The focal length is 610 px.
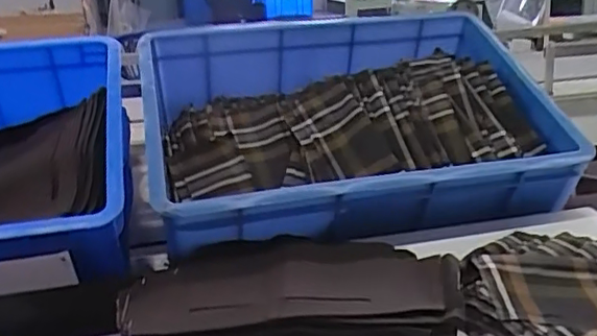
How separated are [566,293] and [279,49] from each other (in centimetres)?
51.1

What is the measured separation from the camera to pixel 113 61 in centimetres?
78.0

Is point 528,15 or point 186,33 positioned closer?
point 186,33

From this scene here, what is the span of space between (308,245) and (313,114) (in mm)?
193

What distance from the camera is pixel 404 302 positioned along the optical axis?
519 mm

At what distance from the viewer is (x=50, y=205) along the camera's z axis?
0.65 m

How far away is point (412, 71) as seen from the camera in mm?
829

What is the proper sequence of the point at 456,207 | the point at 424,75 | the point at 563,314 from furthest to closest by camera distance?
the point at 424,75, the point at 456,207, the point at 563,314

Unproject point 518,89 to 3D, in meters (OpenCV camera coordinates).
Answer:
(0.289, -0.104, 0.800)

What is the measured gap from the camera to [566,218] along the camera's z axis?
2.412ft

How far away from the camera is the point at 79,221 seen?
604 mm

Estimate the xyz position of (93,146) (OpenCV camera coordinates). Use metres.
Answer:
(-0.231, -0.024, 0.685)

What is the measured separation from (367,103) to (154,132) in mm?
271

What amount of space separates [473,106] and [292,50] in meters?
0.26

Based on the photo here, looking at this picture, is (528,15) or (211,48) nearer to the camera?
(211,48)

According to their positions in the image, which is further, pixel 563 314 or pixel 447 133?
pixel 447 133

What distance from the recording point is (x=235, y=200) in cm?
65.3

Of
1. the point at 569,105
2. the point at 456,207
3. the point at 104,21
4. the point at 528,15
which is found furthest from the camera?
the point at 528,15

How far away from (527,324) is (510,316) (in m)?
0.01

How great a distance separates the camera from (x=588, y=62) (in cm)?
122.6

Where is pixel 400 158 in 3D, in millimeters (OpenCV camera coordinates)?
(124, -12, 743)

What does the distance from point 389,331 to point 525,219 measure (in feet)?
1.01

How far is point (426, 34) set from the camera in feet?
3.26
